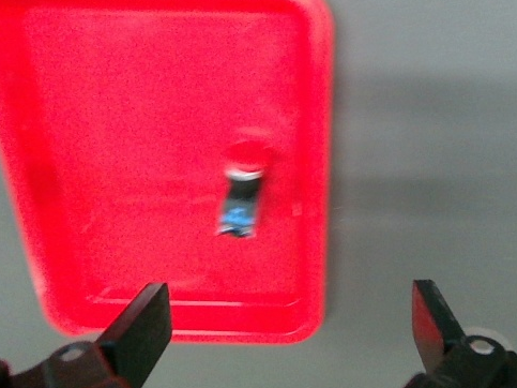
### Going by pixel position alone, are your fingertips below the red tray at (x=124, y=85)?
Yes

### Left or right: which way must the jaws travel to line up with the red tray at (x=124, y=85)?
Left

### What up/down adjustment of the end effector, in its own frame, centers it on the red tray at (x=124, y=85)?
10.1 cm up

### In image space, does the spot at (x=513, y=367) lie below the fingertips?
Yes

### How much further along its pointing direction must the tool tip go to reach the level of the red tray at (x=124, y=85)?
About 18.8 cm

